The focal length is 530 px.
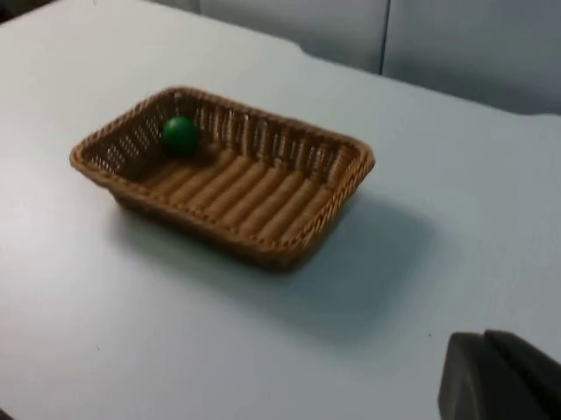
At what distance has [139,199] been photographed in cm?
54.3

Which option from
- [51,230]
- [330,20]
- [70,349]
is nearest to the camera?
[70,349]

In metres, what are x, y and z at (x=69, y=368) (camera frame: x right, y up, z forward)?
(-0.179, -0.123, 0.459)

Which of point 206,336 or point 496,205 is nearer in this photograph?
point 206,336

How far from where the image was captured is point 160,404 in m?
0.436

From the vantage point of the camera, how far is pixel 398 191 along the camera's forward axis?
63.8 cm

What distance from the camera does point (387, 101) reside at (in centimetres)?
78.9

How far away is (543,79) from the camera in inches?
30.25

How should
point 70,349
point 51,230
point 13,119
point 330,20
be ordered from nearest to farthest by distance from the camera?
point 70,349 → point 51,230 → point 13,119 → point 330,20

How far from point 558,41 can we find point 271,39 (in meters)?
0.447

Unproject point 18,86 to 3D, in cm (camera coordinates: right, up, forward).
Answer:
(-38.7, 20.7, 80.1)

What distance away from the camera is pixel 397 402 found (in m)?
0.439

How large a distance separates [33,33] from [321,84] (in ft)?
1.681

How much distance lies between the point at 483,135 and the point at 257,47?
40.4cm

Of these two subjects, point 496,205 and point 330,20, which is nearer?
point 496,205

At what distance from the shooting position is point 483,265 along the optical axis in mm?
552

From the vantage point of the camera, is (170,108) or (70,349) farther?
(170,108)

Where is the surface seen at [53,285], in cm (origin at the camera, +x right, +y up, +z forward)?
(-22.0, -5.9, 52.6)

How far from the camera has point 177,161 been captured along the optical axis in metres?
0.666

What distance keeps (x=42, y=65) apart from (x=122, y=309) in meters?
0.529

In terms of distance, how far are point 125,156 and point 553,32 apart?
58.4cm

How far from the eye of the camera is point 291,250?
1.633ft

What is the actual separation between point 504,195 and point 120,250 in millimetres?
441
